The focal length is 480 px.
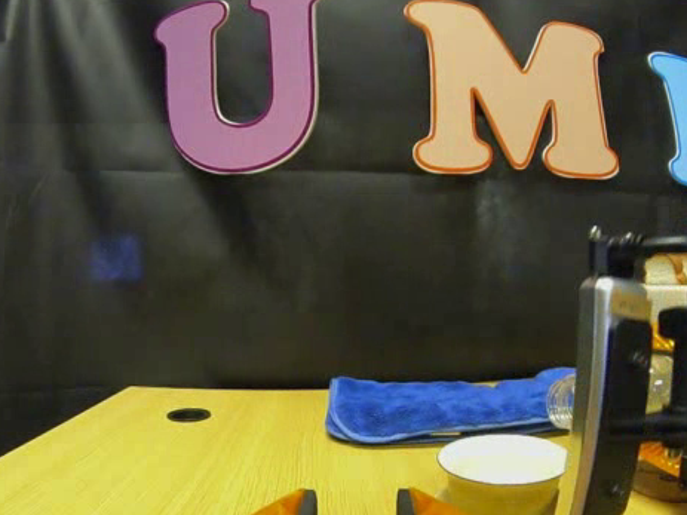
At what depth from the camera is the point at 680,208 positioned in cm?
64.2

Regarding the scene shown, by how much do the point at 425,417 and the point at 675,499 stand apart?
244 millimetres

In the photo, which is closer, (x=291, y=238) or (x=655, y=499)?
(x=655, y=499)

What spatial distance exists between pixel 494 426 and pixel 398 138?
43.5 cm

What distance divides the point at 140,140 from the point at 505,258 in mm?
555

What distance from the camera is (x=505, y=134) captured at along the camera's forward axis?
0.620m

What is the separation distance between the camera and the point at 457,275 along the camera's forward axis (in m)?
0.636

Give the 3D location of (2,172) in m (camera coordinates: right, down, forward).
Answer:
(-0.498, -0.150, 0.555)

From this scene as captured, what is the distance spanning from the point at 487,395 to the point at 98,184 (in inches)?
23.94

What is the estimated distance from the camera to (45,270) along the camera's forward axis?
59.2cm

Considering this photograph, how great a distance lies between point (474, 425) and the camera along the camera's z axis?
15.87 inches

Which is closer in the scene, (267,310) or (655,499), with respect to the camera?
(655,499)

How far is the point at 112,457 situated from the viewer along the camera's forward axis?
0.358m

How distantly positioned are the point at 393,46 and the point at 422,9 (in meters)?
0.081

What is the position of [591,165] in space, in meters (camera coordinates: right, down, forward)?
(0.370, -0.163, 0.634)

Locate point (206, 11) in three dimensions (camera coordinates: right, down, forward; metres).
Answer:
(-0.198, -0.408, 0.584)

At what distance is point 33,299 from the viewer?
0.577m

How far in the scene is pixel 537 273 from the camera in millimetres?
637

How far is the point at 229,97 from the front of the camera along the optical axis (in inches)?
23.76

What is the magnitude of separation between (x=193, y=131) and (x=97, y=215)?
0.644 ft
